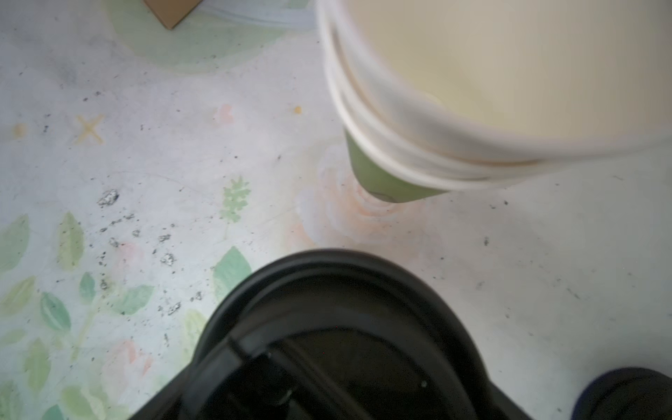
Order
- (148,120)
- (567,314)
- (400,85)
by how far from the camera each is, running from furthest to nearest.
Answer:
(148,120), (567,314), (400,85)

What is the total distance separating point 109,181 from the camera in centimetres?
19.4

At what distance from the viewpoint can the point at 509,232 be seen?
0.17 m

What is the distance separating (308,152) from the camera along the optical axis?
0.609 ft

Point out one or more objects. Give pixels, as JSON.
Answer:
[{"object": "lid", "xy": [327, 291]}]

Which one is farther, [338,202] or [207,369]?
[338,202]

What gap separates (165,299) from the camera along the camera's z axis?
185 millimetres

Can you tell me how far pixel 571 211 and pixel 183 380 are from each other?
0.25 metres

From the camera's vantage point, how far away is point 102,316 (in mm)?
187

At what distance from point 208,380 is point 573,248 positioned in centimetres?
23.4

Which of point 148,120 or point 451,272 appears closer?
point 451,272

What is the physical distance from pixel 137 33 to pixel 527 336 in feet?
1.26

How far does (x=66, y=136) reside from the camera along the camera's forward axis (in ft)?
0.66

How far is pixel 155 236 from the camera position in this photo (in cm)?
18.9

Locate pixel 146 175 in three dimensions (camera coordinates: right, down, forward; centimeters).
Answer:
(-15.0, -3.6, 19.3)

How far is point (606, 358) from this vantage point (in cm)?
16.3

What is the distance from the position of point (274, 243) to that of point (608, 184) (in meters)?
0.25

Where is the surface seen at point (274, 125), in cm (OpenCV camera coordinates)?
(-4.4, -7.2, 18.9)
